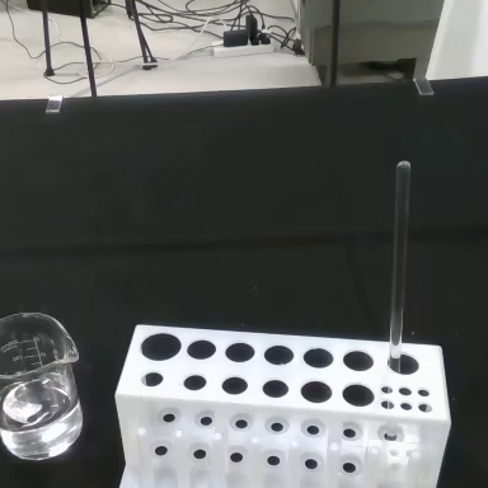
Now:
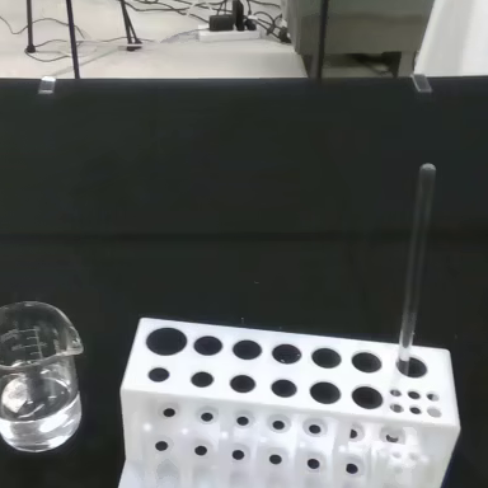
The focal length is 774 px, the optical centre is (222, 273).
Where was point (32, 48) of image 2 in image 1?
[51, 72]
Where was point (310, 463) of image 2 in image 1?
[308, 463]
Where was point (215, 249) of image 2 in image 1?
[216, 257]
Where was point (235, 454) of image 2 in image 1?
[234, 456]
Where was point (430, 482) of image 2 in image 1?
[425, 478]
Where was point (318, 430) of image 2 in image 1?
[316, 430]
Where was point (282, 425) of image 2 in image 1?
[281, 426]
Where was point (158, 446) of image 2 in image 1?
[157, 451]
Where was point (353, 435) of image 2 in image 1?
[351, 434]
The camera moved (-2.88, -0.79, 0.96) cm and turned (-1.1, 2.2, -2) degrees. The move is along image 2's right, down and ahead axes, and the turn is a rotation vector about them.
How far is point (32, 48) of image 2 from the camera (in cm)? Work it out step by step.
Match in image 1: (51, 72)
Lens distortion: small
Corrected for the turn = (51, 72) rotated by (1.1, -2.2, 2) degrees = (26, 48)
Parallax in x = 26 - 32 = -6 px, too small to triangulate
Depth ≈ 288.9 cm
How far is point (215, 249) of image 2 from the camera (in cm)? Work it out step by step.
Match in image 1: (216, 257)
Lens distortion: small
Corrected for the turn = (216, 257) rotated by (1.1, -2.2, 2) degrees = (187, 241)
Parallax in x = 187 - 215 = -28 px
Pixels from centre = 187 - 222 = -35 px
Depth = (focal length × move right - pixels from centre × move ahead) / parallax = (774 × (-2.88) - (-35) × 0.96) / (-28) = (-2229.12 - (-33.6)) / (-28) = -2195.52 / (-28) = 78.4 cm
